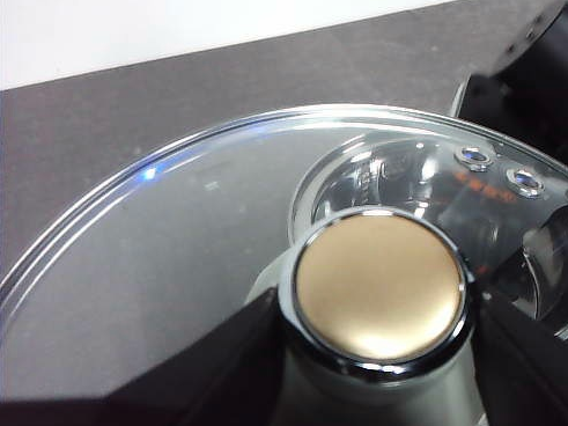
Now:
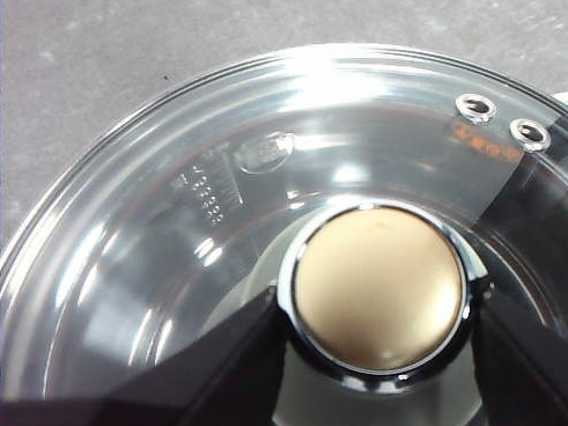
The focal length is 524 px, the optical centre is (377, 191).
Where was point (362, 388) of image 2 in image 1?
moved
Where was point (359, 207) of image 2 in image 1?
moved
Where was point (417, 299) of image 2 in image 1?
moved
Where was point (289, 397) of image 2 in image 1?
moved
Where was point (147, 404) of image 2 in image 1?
on the gripper
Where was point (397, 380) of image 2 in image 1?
moved
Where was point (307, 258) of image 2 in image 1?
moved
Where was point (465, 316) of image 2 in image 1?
moved
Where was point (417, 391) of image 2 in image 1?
moved
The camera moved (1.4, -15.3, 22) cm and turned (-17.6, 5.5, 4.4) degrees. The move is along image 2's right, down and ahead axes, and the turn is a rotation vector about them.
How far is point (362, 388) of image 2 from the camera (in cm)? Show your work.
Match in image 1: it moved, so can't triangulate
Estimated depth ≈ 10.1 cm
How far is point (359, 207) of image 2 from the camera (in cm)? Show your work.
Match in image 1: it moved, so can't triangulate
Estimated depth ≈ 11.9 cm
